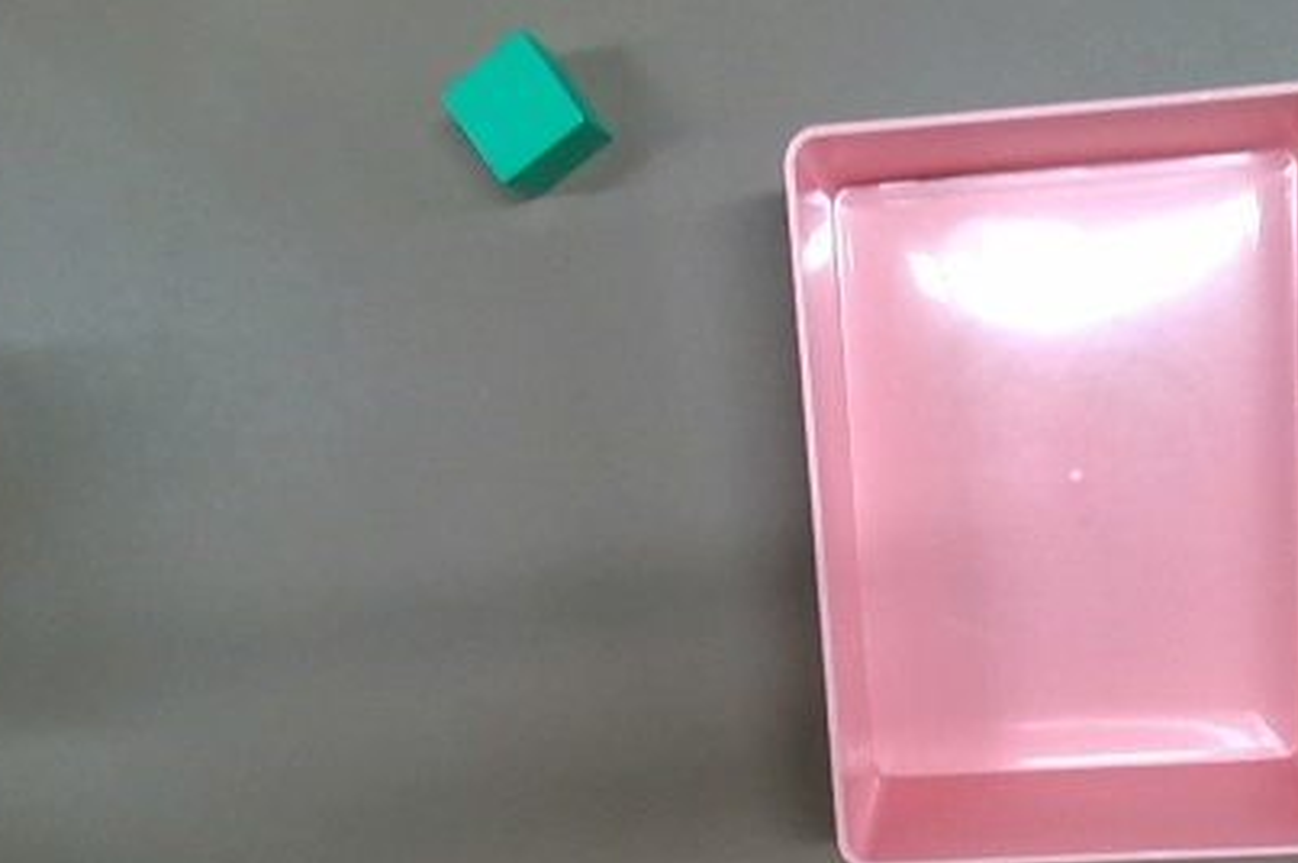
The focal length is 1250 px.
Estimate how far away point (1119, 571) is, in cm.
62.6
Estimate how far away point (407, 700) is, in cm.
67.5
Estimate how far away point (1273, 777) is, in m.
0.616
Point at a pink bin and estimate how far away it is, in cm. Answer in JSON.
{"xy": [1087, 809], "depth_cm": 60.1}
